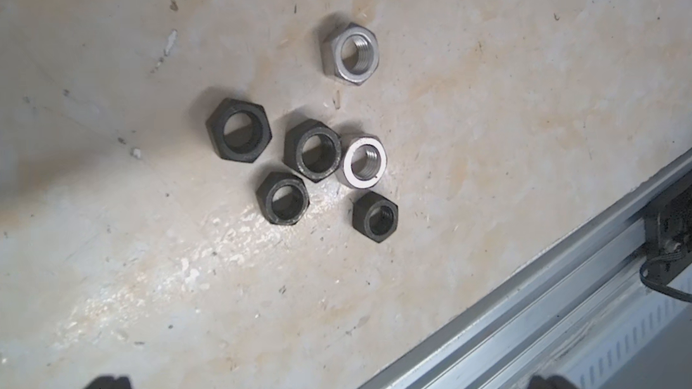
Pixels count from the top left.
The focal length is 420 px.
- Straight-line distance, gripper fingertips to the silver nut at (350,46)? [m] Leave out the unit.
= 0.141
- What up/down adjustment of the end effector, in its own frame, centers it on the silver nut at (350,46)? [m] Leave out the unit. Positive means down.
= -0.037
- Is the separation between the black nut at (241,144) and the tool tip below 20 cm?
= yes
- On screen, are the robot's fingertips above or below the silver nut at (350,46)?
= below
